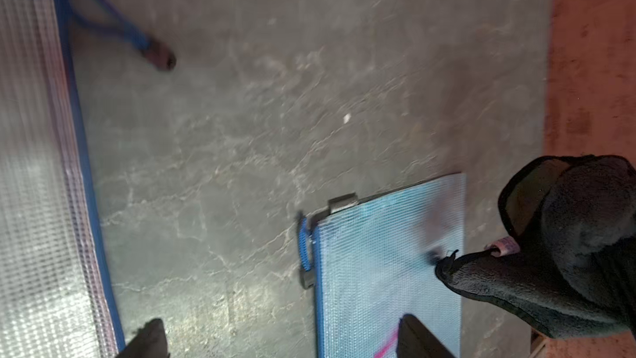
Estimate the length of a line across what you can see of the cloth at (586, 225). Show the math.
True size: about 14.8 cm
Edges: (537, 329), (619, 156)
Size in the image = sqrt((619 - 537)^2 + (329 - 156)^2) = 191 px
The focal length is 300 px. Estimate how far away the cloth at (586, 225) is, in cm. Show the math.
Distance from the camera = focal length * true size / size in the image = 300 * 14.8 / 191 = 23.2 cm
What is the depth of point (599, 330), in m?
0.23
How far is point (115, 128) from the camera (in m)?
0.17
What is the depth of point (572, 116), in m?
0.50
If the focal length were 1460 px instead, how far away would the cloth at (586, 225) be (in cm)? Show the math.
Distance from the camera = focal length * true size / size in the image = 1460 * 14.8 / 191 = 113.1 cm
